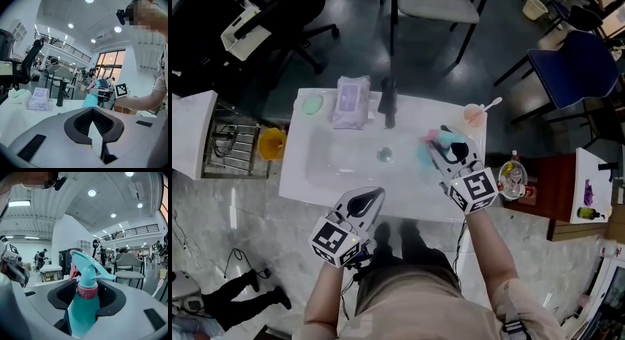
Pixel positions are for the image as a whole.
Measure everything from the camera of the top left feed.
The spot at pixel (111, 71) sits 3.98 meters from the camera.
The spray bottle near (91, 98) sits 0.25 meters from the camera.
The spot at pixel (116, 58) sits 3.72 meters from the camera.
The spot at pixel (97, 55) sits 5.70 meters from the camera.
